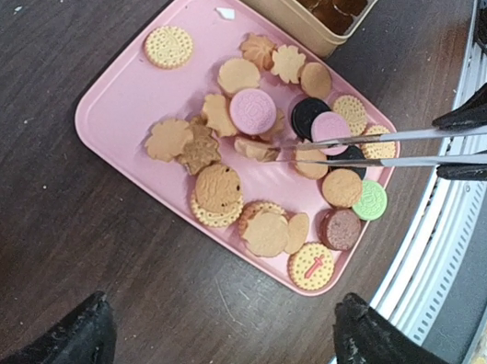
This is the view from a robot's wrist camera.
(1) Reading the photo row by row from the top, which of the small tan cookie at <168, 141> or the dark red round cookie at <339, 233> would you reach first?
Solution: the small tan cookie
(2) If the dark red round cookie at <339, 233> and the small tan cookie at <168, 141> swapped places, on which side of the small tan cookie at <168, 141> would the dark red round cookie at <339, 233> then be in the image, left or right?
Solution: left
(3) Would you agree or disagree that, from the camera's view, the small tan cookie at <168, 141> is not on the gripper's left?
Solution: disagree
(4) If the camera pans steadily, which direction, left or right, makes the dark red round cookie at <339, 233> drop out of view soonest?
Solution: left
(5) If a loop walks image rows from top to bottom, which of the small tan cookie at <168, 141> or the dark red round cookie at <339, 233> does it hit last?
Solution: the dark red round cookie
